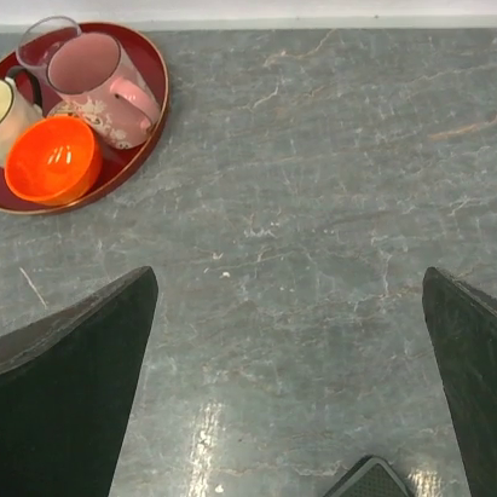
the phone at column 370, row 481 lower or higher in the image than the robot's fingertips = lower
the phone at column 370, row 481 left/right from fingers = 2.6 inches to the right
